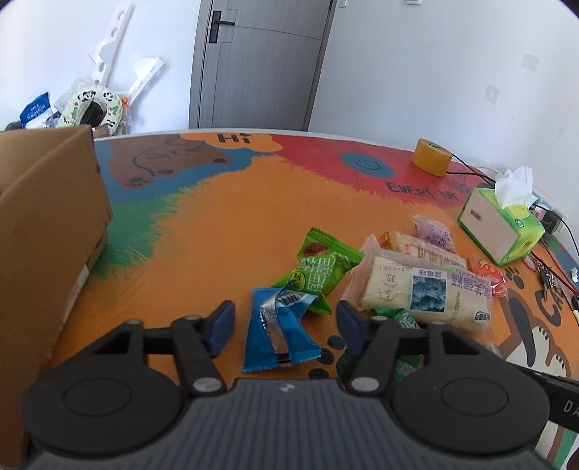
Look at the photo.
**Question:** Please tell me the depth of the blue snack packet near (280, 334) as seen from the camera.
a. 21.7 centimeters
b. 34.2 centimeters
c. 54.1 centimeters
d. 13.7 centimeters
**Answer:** d

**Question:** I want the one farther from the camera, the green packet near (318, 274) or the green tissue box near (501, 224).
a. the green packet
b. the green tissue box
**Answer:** b

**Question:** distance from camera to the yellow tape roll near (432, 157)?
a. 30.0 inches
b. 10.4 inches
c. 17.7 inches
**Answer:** c

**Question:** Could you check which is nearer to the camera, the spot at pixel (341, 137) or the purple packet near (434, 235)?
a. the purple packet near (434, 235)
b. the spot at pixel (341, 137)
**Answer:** a

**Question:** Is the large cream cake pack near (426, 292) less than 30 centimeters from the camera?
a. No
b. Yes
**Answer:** b

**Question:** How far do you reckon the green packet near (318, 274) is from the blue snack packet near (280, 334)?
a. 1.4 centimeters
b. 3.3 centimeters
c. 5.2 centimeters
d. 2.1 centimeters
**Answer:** c

